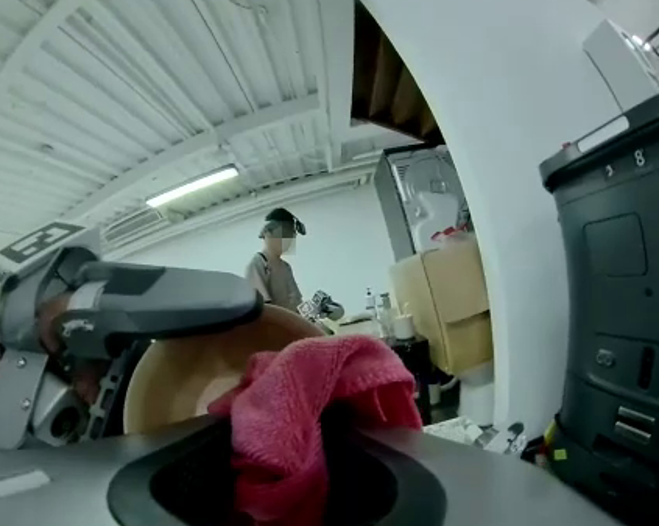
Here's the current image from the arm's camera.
Query: quick check: the cloth located at [307, 417] or the surface at [197, 103] closer to cam?
Result: the cloth located at [307, 417]
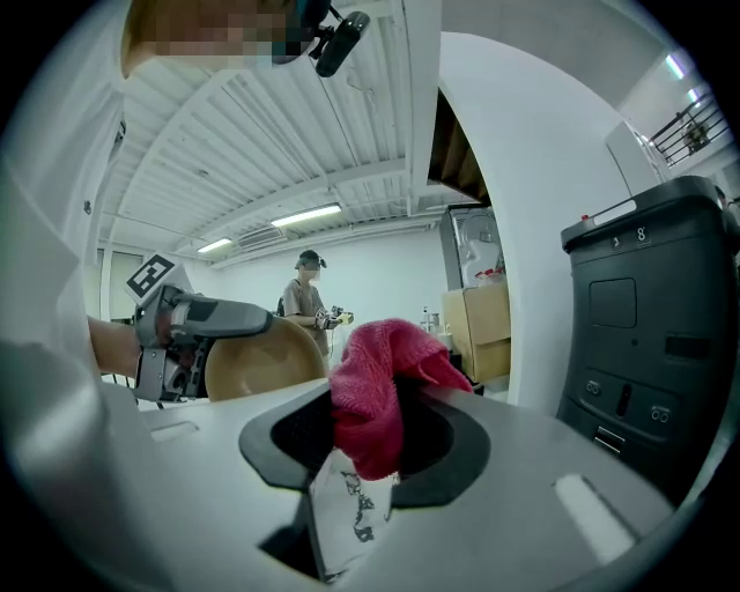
Query: quick check: the surface at [487, 260] or the surface at [448, 200] closer to cam?
Result: the surface at [487, 260]
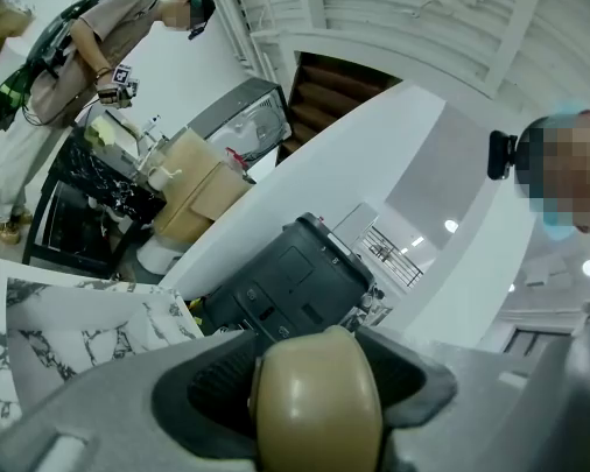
Query: quick check: the surface at [169, 176] or the surface at [217, 260] closer to cam?
Result: the surface at [169, 176]
